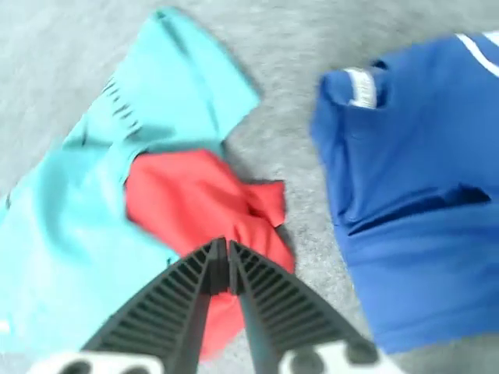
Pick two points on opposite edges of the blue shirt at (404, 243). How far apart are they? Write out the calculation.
Actual span ≈ 21.5 cm
Edge pixels: (404, 50), (404, 350)
Span in the image = 350 − 50 = 300 px
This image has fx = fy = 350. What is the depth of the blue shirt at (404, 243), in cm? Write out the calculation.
Depth = focal length × actual span ÷ span in the image = 350 × 21.5 ÷ 300 = 25.1 cm
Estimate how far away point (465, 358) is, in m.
0.255
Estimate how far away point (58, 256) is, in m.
0.245
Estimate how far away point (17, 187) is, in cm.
31.0
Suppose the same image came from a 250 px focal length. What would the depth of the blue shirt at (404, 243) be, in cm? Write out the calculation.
Depth = focal length × actual span ÷ span in the image = 250 × 21.5 ÷ 300 = 17.9 cm
